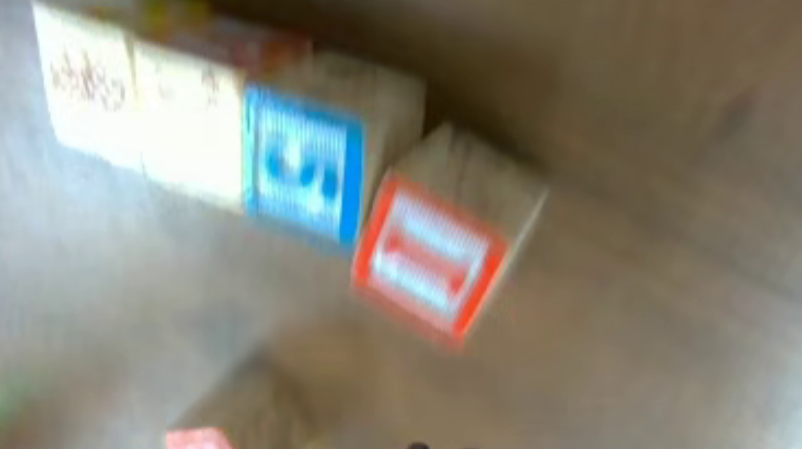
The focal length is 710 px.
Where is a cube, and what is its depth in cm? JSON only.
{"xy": [459, 202], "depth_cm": 14.8}
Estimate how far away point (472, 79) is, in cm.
16.3
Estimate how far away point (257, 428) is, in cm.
22.3
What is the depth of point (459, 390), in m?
0.208
